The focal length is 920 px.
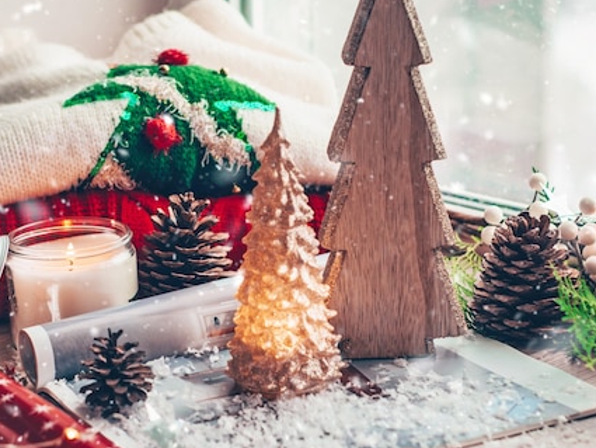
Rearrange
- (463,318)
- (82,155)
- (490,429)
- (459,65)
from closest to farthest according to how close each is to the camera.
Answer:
(490,429), (463,318), (82,155), (459,65)

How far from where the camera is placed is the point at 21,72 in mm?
1152

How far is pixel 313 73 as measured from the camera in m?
1.23

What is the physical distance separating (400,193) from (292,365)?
0.58 feet

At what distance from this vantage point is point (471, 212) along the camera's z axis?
1.14 meters

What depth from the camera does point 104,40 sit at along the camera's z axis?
1562 millimetres

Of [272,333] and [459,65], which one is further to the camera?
[459,65]

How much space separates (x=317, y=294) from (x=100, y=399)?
19 centimetres

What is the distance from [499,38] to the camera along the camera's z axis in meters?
1.17

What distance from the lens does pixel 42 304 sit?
2.81 ft

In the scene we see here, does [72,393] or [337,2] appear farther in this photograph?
[337,2]

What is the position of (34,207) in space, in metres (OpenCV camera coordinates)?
(-0.28, -0.02, 0.98)

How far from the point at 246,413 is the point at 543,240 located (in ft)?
1.06

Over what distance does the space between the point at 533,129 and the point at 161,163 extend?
0.46 meters

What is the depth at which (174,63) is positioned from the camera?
113 cm

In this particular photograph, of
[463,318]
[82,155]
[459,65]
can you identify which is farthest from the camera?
[459,65]

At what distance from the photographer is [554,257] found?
0.86 metres

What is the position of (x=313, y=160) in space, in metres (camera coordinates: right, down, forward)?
(0.02, -0.07, 1.05)

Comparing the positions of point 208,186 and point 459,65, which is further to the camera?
point 459,65

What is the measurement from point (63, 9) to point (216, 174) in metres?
0.64

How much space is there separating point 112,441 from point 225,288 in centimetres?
23

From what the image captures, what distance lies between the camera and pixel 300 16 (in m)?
1.49

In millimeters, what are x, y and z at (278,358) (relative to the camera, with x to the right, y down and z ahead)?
(-16, 109, 748)
